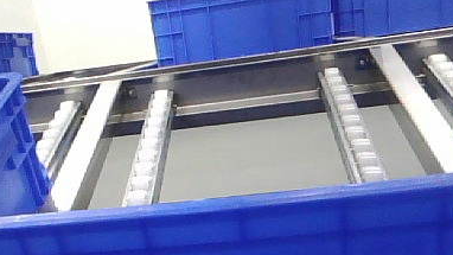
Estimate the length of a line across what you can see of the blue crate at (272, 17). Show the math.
Real size ≈ 42.1 cm
Edge pixels: (154, 35), (330, 8)
Size in the image = √((330 − 154)² + (35 − 8)²) = 178 px
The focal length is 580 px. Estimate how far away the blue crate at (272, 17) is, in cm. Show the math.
Distance from the camera = focal length × real size ÷ size in the image = 580 × 42.1 ÷ 178 = 137.2 cm
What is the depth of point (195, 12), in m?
1.405
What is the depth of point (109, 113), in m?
0.980
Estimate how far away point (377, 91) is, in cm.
96.8
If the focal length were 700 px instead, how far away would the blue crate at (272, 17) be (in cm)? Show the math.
Distance from the camera = focal length × real size ÷ size in the image = 700 × 42.1 ÷ 178 = 165.6 cm
